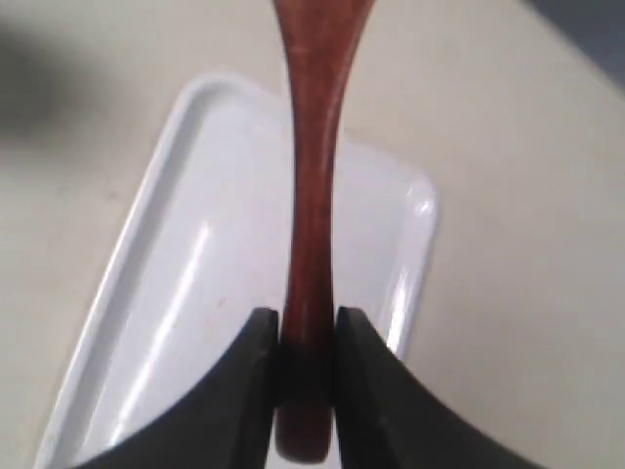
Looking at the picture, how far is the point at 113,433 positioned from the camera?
0.791ft

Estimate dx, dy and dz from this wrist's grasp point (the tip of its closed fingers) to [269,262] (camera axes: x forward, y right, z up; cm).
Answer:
(16.0, -2.4, 0.4)

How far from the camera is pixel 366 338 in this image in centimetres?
9.8

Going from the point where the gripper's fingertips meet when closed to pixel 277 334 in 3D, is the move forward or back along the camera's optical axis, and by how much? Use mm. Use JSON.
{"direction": "back", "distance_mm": 18}

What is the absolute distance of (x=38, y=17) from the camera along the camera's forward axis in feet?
0.75

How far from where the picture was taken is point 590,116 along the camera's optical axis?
0.44 meters

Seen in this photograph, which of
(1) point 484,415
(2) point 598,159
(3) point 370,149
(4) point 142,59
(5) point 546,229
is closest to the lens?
(4) point 142,59

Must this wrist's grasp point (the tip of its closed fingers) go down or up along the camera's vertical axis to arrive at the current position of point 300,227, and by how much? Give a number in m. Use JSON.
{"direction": "up", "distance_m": 0.029}

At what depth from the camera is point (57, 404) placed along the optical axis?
228 millimetres

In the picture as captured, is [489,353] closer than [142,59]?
No

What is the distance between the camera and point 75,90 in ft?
0.77

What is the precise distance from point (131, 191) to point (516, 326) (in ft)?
1.01

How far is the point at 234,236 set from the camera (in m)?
0.27

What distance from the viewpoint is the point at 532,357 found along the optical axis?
1.297 feet

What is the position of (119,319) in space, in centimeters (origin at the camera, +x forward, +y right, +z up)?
(24.1, -9.5, -5.2)

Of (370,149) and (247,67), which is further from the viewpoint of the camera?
(370,149)

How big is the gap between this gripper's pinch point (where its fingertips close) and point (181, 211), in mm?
156

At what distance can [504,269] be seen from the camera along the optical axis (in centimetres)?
38.2

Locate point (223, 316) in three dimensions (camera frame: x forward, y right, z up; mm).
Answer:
(266, -49, -56)

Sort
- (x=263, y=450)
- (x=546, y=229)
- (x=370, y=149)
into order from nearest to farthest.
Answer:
(x=263, y=450)
(x=370, y=149)
(x=546, y=229)

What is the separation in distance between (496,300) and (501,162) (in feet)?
0.35

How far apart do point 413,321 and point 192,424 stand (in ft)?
0.91

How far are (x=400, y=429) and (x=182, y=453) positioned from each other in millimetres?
30

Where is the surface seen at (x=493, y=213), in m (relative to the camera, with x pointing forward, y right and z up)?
(0.377, 0.142, 0.001)

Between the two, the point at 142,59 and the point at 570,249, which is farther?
the point at 570,249

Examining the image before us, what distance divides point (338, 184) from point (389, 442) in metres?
0.24

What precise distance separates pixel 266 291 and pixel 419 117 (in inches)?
6.55
